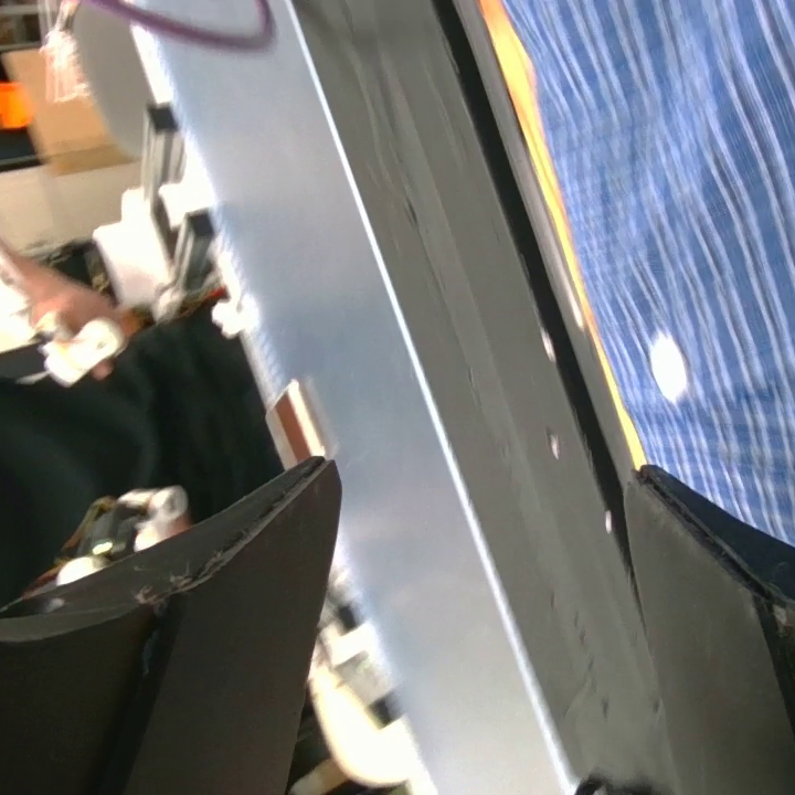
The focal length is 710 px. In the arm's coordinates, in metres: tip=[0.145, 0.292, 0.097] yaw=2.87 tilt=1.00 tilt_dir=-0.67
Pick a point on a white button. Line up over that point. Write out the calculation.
White button: pixel (665, 357)
Where the gripper would land: (662, 398)
Offset right in the image ≈ -0.002 m
Offset up in the image ≈ 0.011 m
Image right, in the arm's axes = (cos(yaw), sin(yaw)) = (cos(2.87), sin(2.87)) = (-0.963, 0.268)
Image up, in the arm's axes = (-sin(yaw), cos(yaw)) = (-0.268, -0.963)
Move = offset right × image right + offset up × image up = -0.002 × (-0.963, 0.268) + 0.011 × (-0.268, -0.963) = (-0.001, -0.011) m
Goal = tip + move = (0.145, 0.292) + (-0.001, -0.011) = (0.144, 0.281) m
Distance to move = √((-0.001)² + (-0.011)²) = 0.011 m
Lined up to begin with (within 0.02 m)? 0.011 < 0.02, so yes
